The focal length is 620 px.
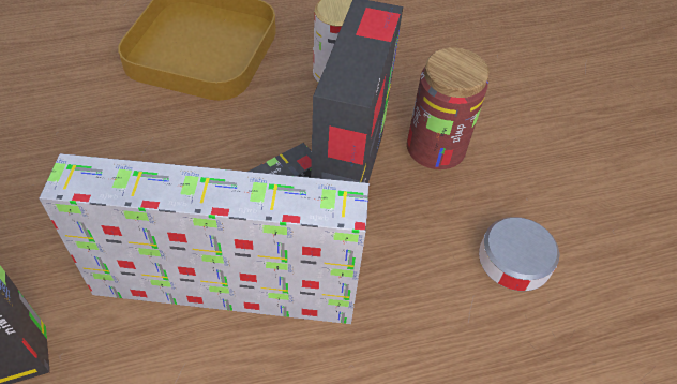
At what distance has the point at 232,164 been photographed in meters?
0.828

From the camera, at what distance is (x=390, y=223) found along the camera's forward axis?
0.785 m

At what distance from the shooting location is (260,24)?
1000 mm

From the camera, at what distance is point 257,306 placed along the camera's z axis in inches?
27.02

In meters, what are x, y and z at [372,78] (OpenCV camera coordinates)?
(0.033, -0.113, 0.626)

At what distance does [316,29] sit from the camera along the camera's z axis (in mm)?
854

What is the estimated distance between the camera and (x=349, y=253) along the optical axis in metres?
0.581

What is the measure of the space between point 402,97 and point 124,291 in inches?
18.74

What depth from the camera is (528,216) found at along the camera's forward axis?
31.63 inches

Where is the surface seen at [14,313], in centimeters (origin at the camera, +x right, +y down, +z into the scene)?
(-30.7, 11.5, 57.5)

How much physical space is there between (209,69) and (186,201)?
0.425m

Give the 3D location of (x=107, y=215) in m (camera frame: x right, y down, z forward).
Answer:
(-0.213, 0.021, 0.564)

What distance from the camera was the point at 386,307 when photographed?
2.351 feet

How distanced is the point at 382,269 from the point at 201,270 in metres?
0.223

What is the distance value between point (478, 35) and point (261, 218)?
60.8cm

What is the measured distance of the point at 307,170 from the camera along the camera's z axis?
777mm
